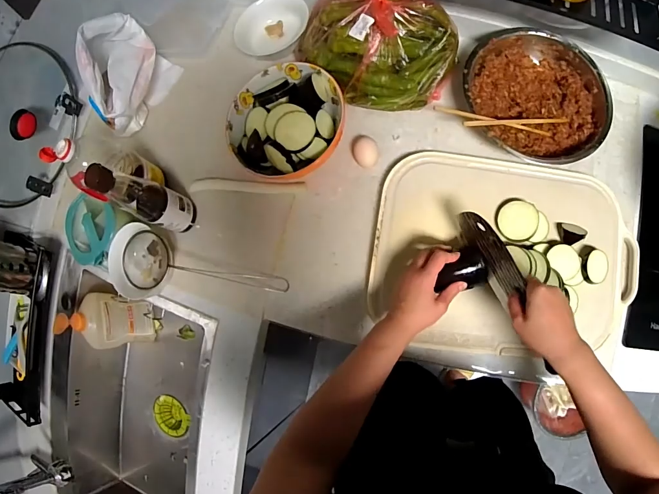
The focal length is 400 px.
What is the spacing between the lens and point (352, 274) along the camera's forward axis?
0.651 meters

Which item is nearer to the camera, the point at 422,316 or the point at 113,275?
the point at 422,316

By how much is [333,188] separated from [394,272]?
7.04 inches

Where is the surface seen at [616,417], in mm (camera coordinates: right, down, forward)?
(288, 194, 313)

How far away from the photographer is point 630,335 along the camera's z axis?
1.748 ft

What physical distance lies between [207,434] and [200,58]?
2.464 ft

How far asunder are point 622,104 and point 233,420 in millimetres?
947

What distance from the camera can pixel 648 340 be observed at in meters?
0.521

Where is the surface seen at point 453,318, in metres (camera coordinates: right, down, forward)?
(0.186, 0.112, 0.581)

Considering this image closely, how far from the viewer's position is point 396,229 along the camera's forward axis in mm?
622

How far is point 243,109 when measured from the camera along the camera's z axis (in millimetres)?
653

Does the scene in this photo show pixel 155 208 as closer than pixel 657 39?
No

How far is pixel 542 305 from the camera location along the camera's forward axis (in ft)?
1.295

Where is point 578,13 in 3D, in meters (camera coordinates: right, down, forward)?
(0.344, -0.338, 0.416)

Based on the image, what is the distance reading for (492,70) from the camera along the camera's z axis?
0.604 metres

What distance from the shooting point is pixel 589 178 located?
22.37 inches

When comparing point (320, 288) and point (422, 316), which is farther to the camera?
point (320, 288)

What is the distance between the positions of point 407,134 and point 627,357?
0.557 m

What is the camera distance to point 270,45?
72.3 cm

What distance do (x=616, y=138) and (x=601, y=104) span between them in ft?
0.289

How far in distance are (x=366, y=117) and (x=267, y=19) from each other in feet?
0.999
